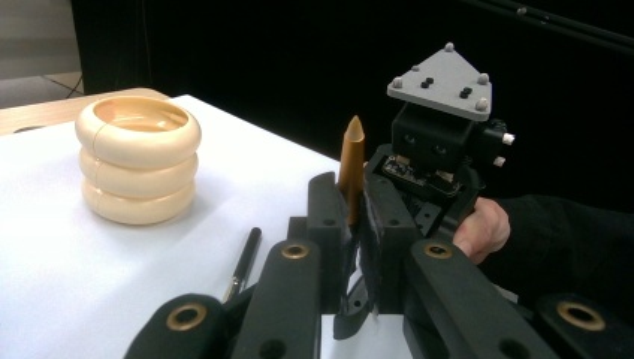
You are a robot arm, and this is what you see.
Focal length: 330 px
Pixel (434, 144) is 18.1 centimeters above the work surface.
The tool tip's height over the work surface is 17.9 centimeters.
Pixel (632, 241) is 13.1 centimeters above the work surface.
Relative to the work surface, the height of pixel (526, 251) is 9.9 centimeters.
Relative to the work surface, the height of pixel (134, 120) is 7.3 centimeters.
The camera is 23.8 centimeters above the work surface.
